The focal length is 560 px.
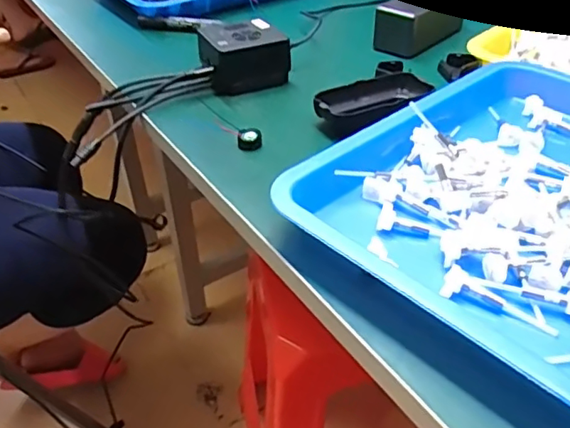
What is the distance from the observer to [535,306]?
12.77 inches

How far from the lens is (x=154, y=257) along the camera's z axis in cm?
156.5

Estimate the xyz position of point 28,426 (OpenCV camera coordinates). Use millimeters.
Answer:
(-516, 427, 1123)

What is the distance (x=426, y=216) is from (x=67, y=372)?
3.106 ft

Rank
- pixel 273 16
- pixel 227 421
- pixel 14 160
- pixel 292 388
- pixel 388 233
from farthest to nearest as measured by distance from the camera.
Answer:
pixel 227 421
pixel 14 160
pixel 273 16
pixel 292 388
pixel 388 233

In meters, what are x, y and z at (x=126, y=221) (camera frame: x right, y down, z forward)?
(-0.242, 0.011, 0.849)

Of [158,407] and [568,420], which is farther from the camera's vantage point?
[158,407]

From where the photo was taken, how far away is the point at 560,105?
1.679 ft

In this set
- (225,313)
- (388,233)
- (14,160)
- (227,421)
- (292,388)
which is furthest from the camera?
(225,313)

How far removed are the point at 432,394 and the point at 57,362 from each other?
3.220 ft

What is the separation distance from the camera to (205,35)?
22.19 inches

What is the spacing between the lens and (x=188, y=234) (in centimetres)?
119.8

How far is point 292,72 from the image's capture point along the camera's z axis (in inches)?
23.70

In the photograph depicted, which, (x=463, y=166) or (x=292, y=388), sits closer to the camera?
(x=463, y=166)

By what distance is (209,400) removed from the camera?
3.794 ft

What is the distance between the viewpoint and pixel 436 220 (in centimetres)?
39.3

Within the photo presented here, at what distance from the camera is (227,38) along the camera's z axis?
56.4 centimetres

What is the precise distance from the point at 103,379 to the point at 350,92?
33.93 inches

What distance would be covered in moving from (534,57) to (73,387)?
3.301 ft

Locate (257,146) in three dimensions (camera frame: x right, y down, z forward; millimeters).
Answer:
(-24, -59, 487)

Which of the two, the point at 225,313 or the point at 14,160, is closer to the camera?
the point at 14,160

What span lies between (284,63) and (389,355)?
0.362 meters

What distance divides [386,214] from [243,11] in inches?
20.39
